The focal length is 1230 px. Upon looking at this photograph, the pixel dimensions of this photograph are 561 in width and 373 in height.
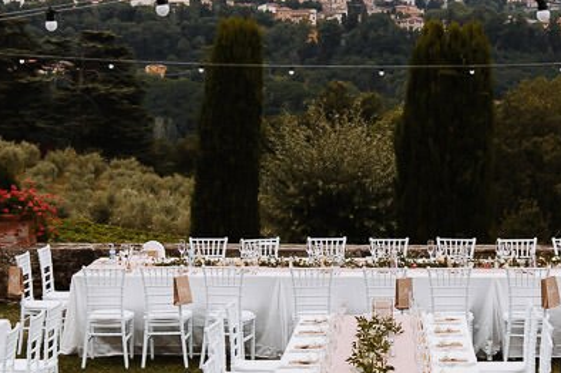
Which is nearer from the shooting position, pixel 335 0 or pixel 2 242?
pixel 2 242

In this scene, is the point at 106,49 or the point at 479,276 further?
the point at 106,49

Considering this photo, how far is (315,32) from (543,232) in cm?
689

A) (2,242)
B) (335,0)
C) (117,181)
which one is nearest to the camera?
(2,242)

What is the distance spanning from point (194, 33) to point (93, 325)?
16813 millimetres

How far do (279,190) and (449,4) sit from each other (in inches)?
498

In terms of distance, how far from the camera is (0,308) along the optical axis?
14.3 metres

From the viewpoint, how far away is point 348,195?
17.3m

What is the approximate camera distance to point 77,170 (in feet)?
85.7

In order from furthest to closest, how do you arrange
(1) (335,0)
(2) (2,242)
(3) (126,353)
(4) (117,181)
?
(1) (335,0) > (4) (117,181) > (2) (2,242) > (3) (126,353)

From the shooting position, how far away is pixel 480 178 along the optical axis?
16.9m

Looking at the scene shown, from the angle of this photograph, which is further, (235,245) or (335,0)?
(335,0)

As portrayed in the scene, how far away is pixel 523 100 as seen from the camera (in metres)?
27.7

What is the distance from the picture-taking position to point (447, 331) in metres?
8.90

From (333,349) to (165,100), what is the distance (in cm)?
2159

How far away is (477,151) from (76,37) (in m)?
15.3

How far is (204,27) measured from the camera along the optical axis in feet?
92.1

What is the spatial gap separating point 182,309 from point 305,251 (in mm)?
2982

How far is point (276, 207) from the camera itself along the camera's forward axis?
17568mm

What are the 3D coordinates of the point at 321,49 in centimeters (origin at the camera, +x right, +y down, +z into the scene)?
(93, -314, 2810)

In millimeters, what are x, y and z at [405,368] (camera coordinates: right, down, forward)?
(786, 1143, 7781)

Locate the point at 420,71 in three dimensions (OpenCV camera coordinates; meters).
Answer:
(1.95, -1.60, 17.07)

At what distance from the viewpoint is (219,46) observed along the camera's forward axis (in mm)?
17082
